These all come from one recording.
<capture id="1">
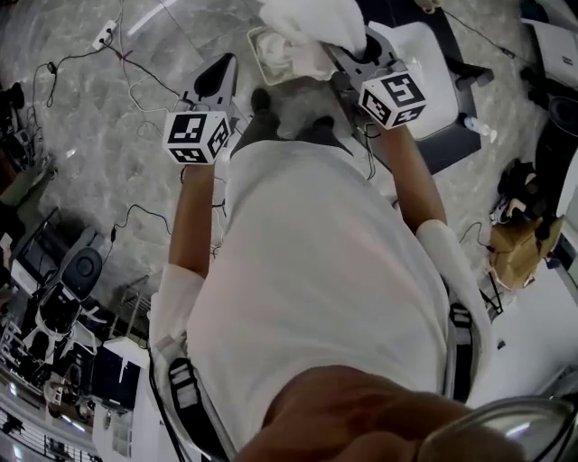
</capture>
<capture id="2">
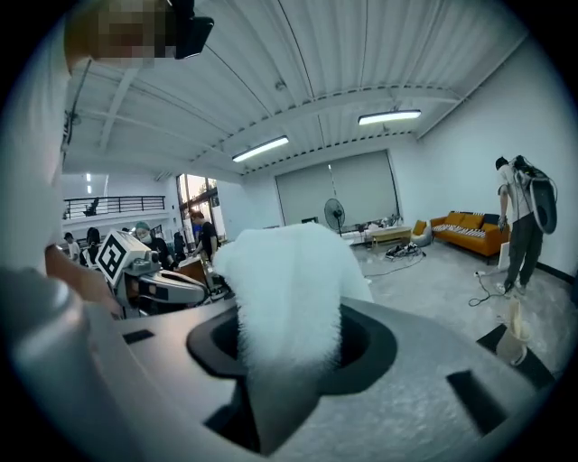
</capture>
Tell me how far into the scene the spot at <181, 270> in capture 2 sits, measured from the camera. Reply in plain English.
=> Around 1.94 meters.
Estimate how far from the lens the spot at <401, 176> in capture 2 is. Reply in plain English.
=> 2.95 meters, roughly.
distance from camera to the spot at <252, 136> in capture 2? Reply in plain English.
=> The depth is 2.12 meters.
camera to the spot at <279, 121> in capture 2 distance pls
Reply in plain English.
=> 1.86 meters from the camera.
